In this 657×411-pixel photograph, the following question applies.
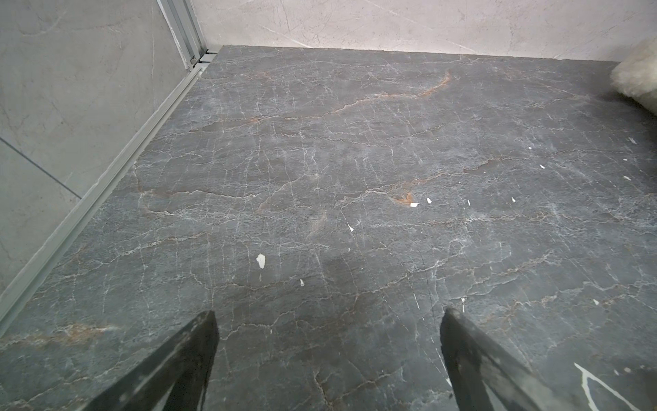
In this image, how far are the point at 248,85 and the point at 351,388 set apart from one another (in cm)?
31.5

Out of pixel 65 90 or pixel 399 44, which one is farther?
pixel 399 44

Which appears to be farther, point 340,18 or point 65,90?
point 340,18

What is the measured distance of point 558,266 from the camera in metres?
0.16

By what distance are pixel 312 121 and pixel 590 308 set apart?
26.2cm

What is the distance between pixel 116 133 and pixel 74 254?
0.573 ft

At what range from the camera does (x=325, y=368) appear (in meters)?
0.13

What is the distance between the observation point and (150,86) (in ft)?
1.06

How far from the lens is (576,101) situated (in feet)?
0.92

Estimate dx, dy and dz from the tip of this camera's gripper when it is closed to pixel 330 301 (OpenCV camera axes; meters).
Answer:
(0.001, 0.014, 0.056)

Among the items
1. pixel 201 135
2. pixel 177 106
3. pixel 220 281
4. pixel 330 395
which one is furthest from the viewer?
pixel 177 106

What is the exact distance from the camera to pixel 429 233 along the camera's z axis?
17.9cm

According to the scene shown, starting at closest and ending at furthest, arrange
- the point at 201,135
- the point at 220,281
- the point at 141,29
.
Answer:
the point at 220,281 < the point at 201,135 < the point at 141,29

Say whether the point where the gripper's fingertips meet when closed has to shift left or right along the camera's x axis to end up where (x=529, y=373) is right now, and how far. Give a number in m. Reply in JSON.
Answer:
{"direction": "right", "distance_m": 0.054}

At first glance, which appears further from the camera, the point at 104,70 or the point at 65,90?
the point at 104,70

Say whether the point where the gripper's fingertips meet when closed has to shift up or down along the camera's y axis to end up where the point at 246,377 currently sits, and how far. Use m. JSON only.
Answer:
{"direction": "down", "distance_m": 0.045}

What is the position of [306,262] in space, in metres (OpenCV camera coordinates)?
(-0.016, 0.045, 0.166)

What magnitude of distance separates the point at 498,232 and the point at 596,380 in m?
0.09

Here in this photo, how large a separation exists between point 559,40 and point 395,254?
0.46 meters

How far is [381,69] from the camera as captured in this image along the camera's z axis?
32.6 cm

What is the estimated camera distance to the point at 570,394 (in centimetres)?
12.4

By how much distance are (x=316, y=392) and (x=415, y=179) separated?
16.6cm

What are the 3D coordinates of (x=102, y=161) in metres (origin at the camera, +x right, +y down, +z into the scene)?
(-0.263, -0.038, 0.268)

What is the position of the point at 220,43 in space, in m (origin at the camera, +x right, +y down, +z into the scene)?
(-0.185, -0.246, 0.397)

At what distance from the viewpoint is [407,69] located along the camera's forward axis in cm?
32.4

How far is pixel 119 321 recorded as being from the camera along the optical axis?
5.73 inches

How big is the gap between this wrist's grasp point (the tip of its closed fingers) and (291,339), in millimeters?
58
